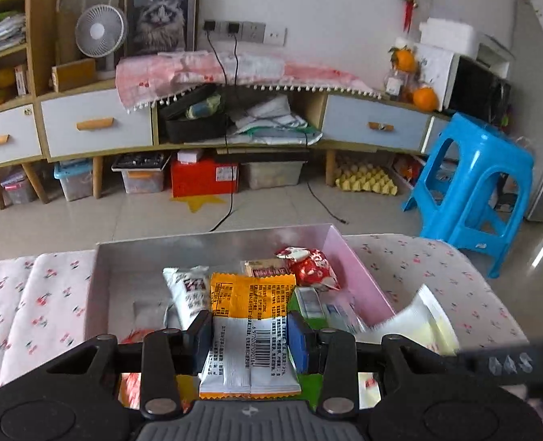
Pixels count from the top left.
How far away does the box at pixel [211, 242] sit from the point where this was shot, in centimeters?
29.6 centimetres
How far away does point [190, 1] sit from the point where this was shot, in centimeters?
82.8 centimetres
How far away does point [5, 238] sit from the point where this was shot, in centimeters?
71.7 centimetres
